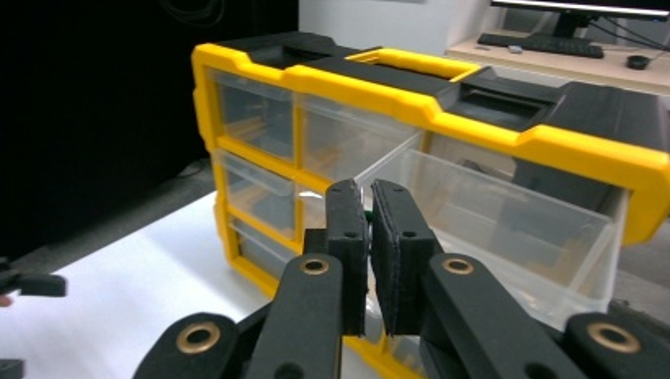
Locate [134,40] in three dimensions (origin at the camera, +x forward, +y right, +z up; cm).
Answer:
(121.5, -69.4, 51.9)

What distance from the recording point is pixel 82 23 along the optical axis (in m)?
1.082

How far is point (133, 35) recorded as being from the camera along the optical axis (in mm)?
1207

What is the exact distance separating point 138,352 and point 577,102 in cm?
50.1

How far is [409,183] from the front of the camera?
23.8 cm

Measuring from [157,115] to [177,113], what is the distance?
8.8cm

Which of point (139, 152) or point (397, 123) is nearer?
point (397, 123)

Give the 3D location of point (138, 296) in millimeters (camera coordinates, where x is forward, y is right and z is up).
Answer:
(477, -267, -145)

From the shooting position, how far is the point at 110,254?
53.9 centimetres

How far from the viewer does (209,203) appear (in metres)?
0.658

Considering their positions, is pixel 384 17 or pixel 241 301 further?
pixel 384 17

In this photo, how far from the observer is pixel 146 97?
51.91 inches

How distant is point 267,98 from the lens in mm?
339

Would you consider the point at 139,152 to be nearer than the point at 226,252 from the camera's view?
No

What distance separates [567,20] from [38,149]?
2078mm

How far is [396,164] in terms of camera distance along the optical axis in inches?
8.84

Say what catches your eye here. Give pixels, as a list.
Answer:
- monitor (584, 8)

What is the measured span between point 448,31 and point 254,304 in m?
1.205
